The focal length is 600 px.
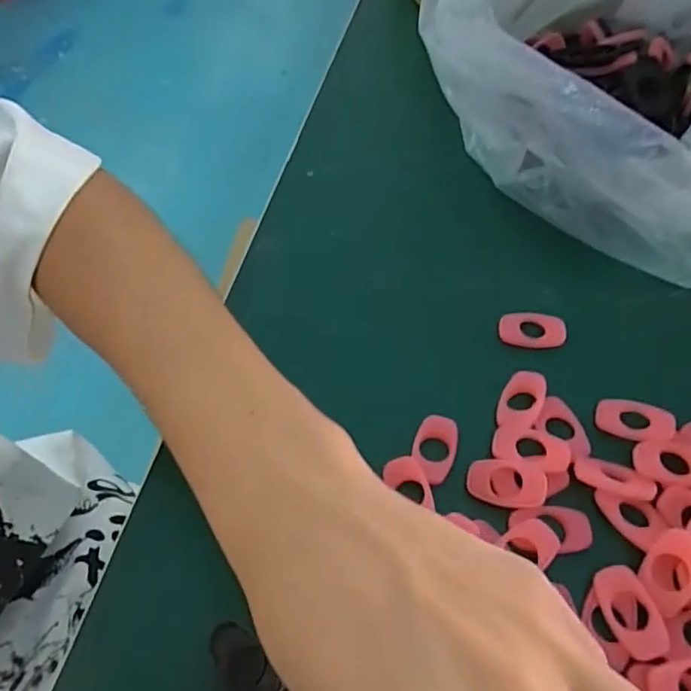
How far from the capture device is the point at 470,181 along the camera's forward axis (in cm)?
40.5

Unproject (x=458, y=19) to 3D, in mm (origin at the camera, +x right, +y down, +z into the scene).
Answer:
(60, -173, 322)

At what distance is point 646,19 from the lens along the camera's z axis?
358 millimetres

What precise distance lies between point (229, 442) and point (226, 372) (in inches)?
0.95

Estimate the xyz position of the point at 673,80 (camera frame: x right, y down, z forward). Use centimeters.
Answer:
(18.7, -15.1, 34.5)

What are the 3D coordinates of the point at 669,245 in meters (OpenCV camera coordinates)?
(0.159, -0.049, 0.296)

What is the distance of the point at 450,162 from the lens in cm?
40.2

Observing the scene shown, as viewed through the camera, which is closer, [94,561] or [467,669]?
[467,669]

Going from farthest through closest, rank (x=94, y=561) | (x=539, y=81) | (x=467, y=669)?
(x=94, y=561) → (x=539, y=81) → (x=467, y=669)

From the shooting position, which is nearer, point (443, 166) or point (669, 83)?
point (669, 83)

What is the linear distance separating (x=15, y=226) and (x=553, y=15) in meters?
0.345

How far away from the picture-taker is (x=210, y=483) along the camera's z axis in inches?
7.31

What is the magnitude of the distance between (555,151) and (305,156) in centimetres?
15.7

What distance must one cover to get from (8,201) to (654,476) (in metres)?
0.293

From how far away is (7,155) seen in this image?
0.850 feet

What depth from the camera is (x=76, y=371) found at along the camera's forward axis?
0.451 m

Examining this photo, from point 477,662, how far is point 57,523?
293mm

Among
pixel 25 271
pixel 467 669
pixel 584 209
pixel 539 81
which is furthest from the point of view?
pixel 584 209

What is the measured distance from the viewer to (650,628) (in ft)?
0.719

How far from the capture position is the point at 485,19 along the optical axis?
317 millimetres

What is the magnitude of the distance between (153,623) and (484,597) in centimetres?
14.9

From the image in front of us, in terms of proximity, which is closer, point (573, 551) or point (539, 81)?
point (573, 551)

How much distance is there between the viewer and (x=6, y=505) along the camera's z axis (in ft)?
1.042
